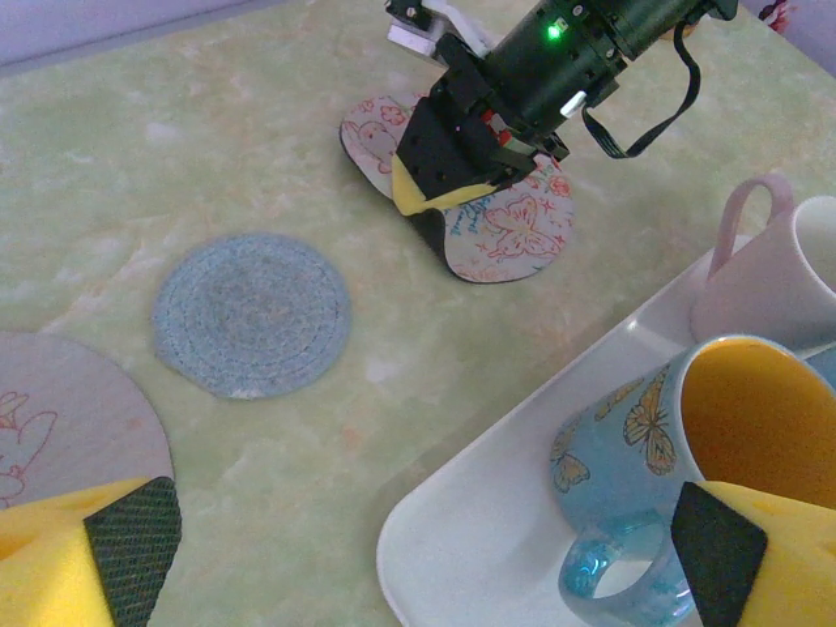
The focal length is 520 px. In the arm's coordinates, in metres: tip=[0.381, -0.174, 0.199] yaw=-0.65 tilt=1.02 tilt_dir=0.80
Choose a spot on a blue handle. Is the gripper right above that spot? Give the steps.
Blue handle: pixel (657, 601)
Going straight down, the gripper lands at: (353, 546)
Error right in the image ~ 0.100 m
Error up in the image ~ -0.021 m
Image right, in the arm's axes = (cos(yaw), sin(yaw)) = (cos(-0.65), sin(-0.65)) = (0.796, -0.605)
Image up, in the arm's axes = (-sin(yaw), cos(yaw)) = (0.605, 0.796)
Move = error right * image right + error up * image up = 0.100 * (0.796, -0.605) + (-0.021) * (0.605, 0.796) = (0.067, -0.077) m
Goal = tip + move = (0.381, -0.174) + (0.067, -0.077) = (0.448, -0.251) m
Distance to move = sqrt(0.067**2 + (-0.077)**2) = 0.102 m
Lined up (within 0.02 m)? 0.102 >= 0.02, so no
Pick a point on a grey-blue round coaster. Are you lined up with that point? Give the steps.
Grey-blue round coaster: pixel (251, 316)
Going straight down, the gripper lands at: (353, 546)
Error right in the image ~ -0.068 m
Error up in the image ~ 0.117 m
Image right, in the arm's axes = (cos(yaw), sin(yaw)) = (cos(-0.65), sin(-0.65)) = (0.796, -0.605)
Image up, in the arm's axes = (-sin(yaw), cos(yaw)) = (0.605, 0.796)
Move = error right * image right + error up * image up = -0.068 * (0.796, -0.605) + 0.117 * (0.605, 0.796) = (0.017, 0.134) m
Goal = tip + move = (0.381, -0.174) + (0.017, 0.134) = (0.398, -0.040) m
Distance to move = sqrt(0.017**2 + 0.134**2) = 0.135 m
Lined up (within 0.02 m)? 0.135 >= 0.02, so no
